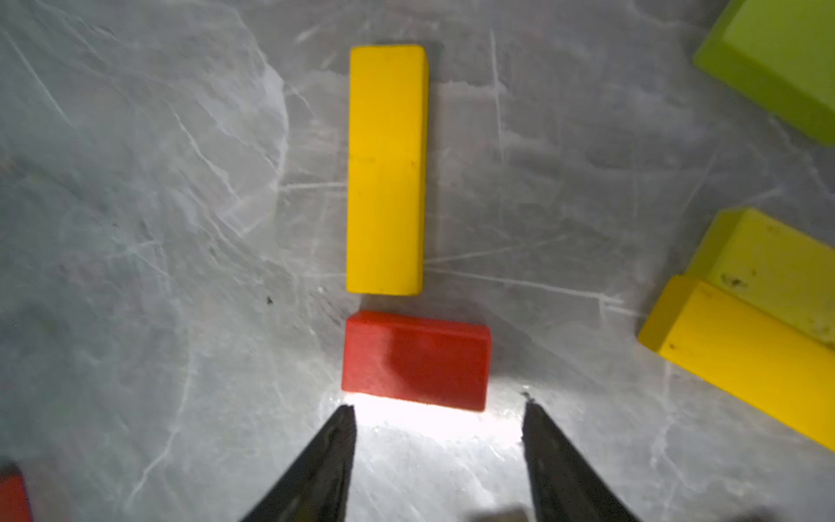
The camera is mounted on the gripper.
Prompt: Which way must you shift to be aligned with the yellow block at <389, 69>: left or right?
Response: The yellow block at <389, 69>? left.

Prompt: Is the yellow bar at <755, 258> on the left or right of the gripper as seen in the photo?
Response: My answer: right.

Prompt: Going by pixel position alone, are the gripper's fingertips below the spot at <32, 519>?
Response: No.

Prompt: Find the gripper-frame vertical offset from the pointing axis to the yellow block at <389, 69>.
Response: For the arm to point straight at the yellow block at <389, 69>, its up/down shift in the gripper's own frame is 9.7 centimeters up.

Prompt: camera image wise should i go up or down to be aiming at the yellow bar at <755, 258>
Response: Shift up.

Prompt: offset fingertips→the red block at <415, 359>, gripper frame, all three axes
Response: Should be 0.5 centimeters to the left, 0.1 centimeters up and 2.5 centimeters forward.

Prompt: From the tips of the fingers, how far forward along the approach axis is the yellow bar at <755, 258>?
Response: It's 3.2 centimeters.

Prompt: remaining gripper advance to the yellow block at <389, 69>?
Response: The yellow block at <389, 69>: 6.8 centimeters.

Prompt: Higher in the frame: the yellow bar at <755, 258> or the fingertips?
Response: In the frame, the yellow bar at <755, 258> appears higher than the fingertips.

